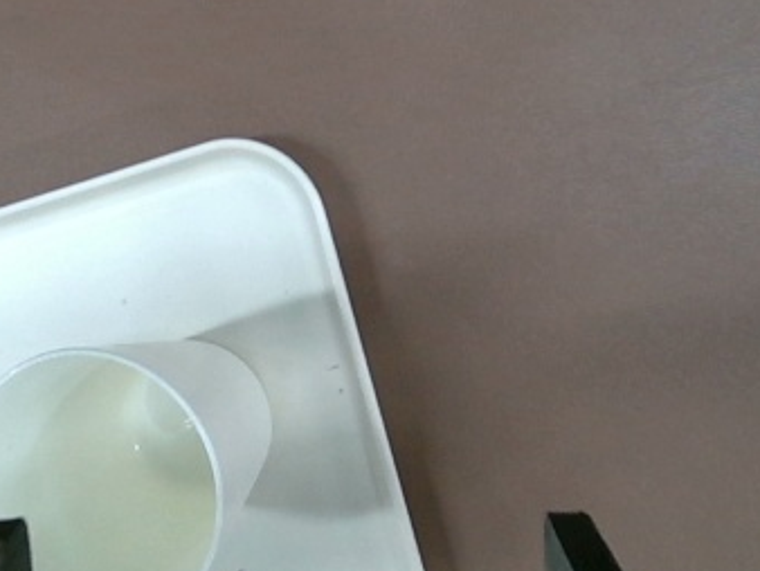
(1) A puck slides from the cup at (127, 450) horizontally toward the right border of the image. Will it go over the image's central vertical line?
A. yes B. no
Solution: A. yes
(2) Which side of the cup at (127, 450) is its near side to the gripper, right or left, as the camera sees it?
A. right B. left
Solution: A. right
